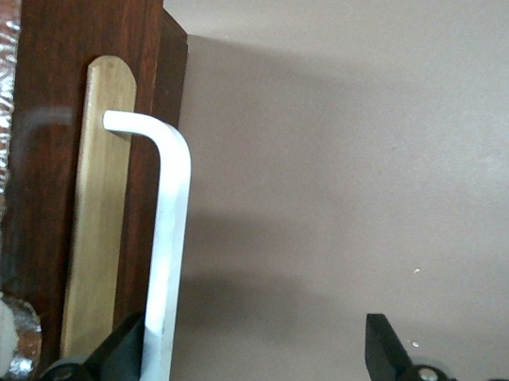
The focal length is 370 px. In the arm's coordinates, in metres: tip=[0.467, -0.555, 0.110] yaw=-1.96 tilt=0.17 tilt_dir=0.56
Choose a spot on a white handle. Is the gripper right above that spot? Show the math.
White handle: pixel (175, 173)
Where the gripper would land: (289, 276)
Gap right in the image ≈ -0.022 m
Gap up in the image ≈ 0.070 m
Image right, in the arm's axes = (cos(yaw), sin(yaw)) = (cos(-1.96), sin(-1.96)) = (-0.379, -0.925)
Image up, in the arm's axes = (-sin(yaw), cos(yaw)) = (0.925, -0.379)
Move = gap right × image right + gap up × image up = -0.022 × (-0.379, -0.925) + 0.070 × (0.925, -0.379) = (0.073, -0.006) m
Target = tip + move = (0.467, -0.555) + (0.073, -0.006) = (0.540, -0.561) m
Distance to move = √(0.073² + (-0.006)²) = 0.073 m
Lined up (within 0.02 m)? 0.073 ≥ 0.02, so no
